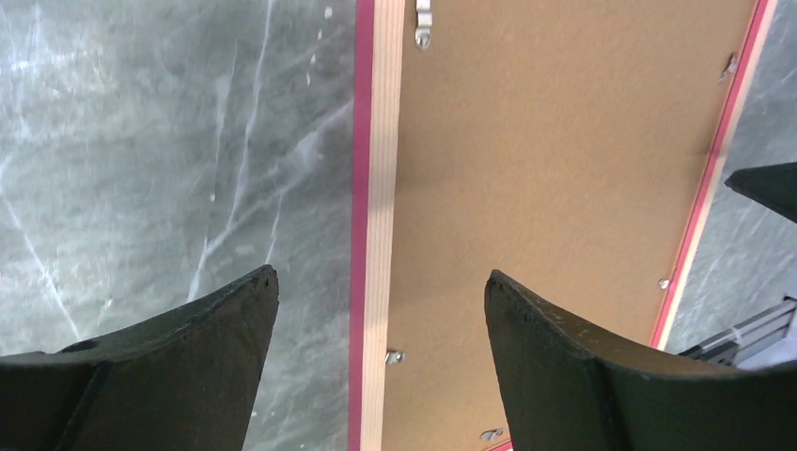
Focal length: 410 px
the brown backing board at (563, 93) L-R distance from jaws: 4.1 inches right
sideways offset of the metal clip at (422, 35) from fingertips: 0.7 inches right
the brown backing board at (563, 93) forward distance from tips along the gripper's pointing direction: 5.4 inches
the metal clip at (422, 35) approach depth from the fingertips: 4.3 inches
